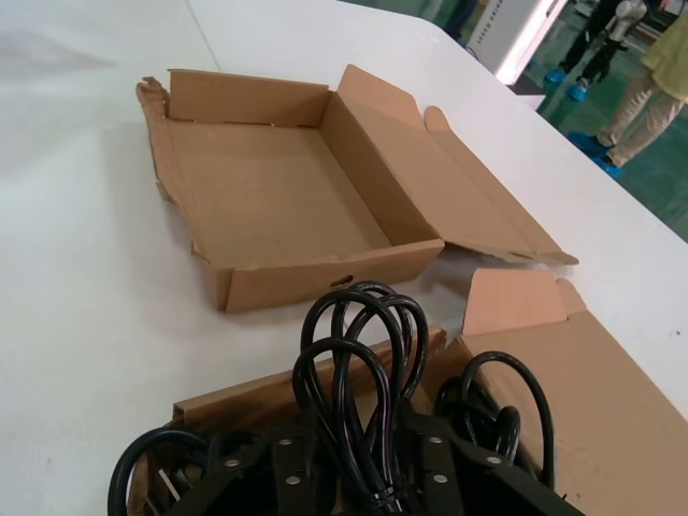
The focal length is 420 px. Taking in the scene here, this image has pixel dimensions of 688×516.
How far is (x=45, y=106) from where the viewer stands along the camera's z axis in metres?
0.376

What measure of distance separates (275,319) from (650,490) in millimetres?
259

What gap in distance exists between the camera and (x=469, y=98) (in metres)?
0.762

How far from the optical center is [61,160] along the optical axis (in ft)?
1.120

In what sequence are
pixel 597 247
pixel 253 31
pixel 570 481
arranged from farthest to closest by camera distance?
pixel 253 31 → pixel 597 247 → pixel 570 481

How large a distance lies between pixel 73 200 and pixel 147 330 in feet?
0.428

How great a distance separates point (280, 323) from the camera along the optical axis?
30.9 centimetres

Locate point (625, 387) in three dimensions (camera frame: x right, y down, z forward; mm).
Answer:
(206, 94, 307)

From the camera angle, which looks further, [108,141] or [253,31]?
[253,31]

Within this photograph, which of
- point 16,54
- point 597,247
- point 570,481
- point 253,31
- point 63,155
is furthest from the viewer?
point 253,31

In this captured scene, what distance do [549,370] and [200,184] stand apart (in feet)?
1.053

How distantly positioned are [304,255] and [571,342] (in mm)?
224

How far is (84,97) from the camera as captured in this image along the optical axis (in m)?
0.403

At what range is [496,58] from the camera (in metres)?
2.166

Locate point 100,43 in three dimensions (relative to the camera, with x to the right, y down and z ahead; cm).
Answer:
(-28.1, -24.8, 47.6)

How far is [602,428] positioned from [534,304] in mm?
100

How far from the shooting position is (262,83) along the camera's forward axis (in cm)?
43.8

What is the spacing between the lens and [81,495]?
205 millimetres

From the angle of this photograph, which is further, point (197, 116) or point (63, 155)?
point (197, 116)

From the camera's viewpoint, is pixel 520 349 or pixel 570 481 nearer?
pixel 570 481

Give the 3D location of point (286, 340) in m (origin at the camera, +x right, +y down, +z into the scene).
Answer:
(-0.043, 0.057, 0.301)

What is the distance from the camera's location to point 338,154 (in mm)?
475

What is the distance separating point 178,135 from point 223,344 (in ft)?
0.761
